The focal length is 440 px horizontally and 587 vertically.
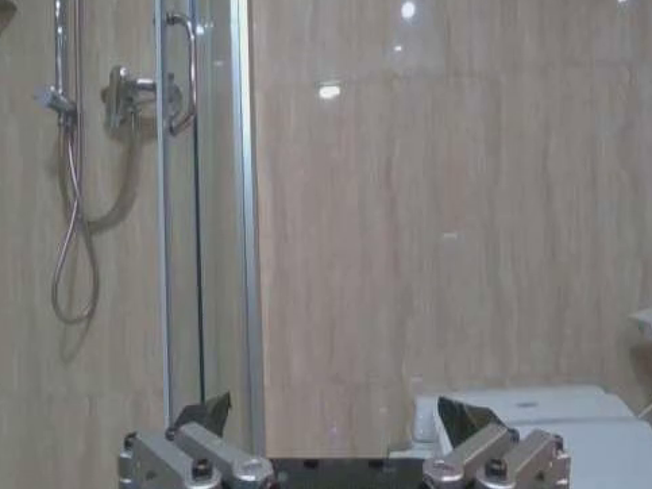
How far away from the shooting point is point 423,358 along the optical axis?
110.5 cm

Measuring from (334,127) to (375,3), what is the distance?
27.8 centimetres

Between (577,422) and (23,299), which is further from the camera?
(23,299)

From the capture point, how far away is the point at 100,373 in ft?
3.567

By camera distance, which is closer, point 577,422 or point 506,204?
point 577,422

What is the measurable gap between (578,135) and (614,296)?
319mm

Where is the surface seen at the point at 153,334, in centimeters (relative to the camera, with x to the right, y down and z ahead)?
(-44.1, 17.0, 109.0)

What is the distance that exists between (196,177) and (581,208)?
945 mm

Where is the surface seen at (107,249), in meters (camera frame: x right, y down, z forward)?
(-0.569, 0.009, 1.116)

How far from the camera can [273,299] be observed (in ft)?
3.676

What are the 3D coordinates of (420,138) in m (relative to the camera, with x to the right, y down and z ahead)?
(0.243, -0.209, 1.160)

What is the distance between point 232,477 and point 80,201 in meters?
1.186

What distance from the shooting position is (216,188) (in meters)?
0.963

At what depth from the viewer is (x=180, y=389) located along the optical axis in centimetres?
66.3

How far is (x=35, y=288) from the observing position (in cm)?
111.2

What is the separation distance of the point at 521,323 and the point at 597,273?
21.0cm

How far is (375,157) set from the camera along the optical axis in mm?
1157

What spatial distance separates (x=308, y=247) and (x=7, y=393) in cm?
82.4

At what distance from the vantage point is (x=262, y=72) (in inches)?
46.59

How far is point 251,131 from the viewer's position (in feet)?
3.749
